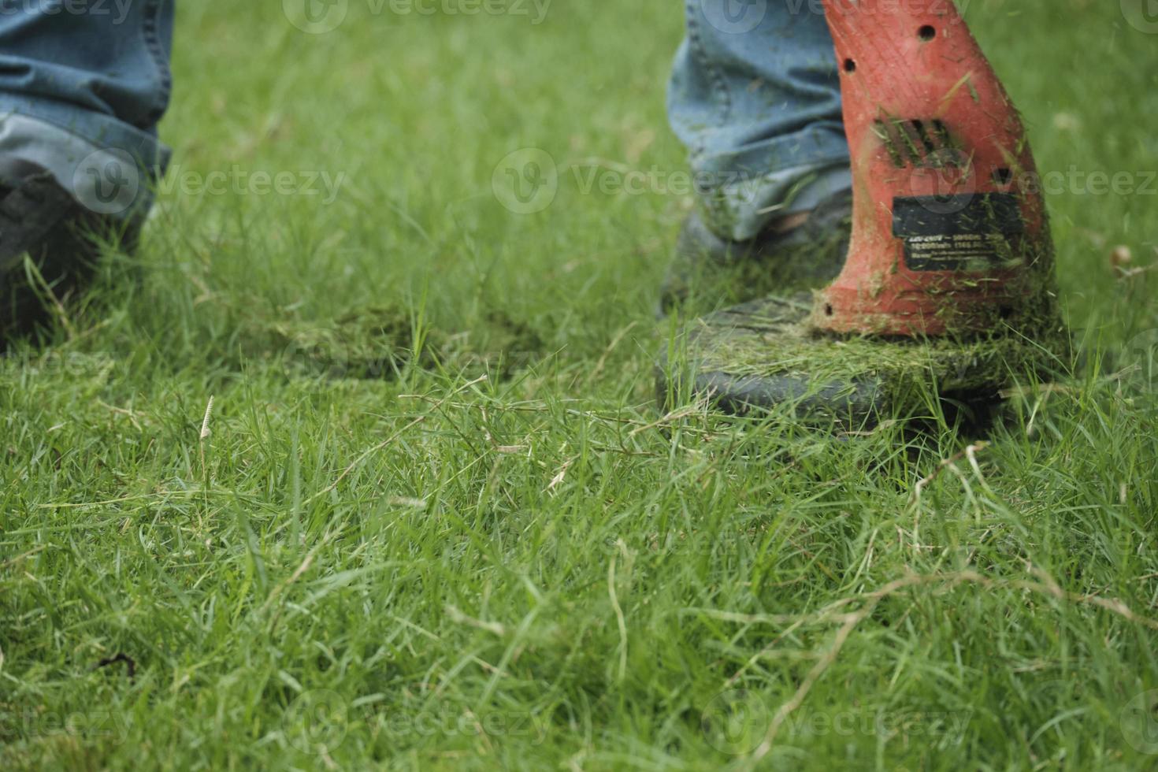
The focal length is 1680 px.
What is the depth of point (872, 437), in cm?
92.3
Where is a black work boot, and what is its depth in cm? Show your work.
Pixel: (759, 258)
Opposite edges: (664, 283), (849, 233)
Size in the image = √((849 - 664)² + (283 - 233)²) = 192 px
True size ≈ 13.8 cm
Distance from the camera = focal length × true size / size in the image = 1680 × 13.8 / 192 = 120.8 cm
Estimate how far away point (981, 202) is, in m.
0.968
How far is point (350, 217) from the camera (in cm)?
141.4
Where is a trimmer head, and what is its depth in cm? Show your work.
Pixel: (834, 366)
Opposite edges: (660, 359), (1042, 373)
Size in the image = √((1042 - 660)² + (373 - 359)²) = 382 px
True size ≈ 22.0 cm
Distance from the camera = focal length × true size / size in the image = 1680 × 22.0 / 382 = 96.8 cm
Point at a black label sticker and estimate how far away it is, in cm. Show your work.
Pixel: (958, 231)
Opposite edges: (893, 231), (1024, 231)
Size in the image = 1024 - 893 = 131 px
True size ≈ 7.6 cm
Distance from the camera = focal length × true size / size in the image = 1680 × 7.6 / 131 = 97.5 cm
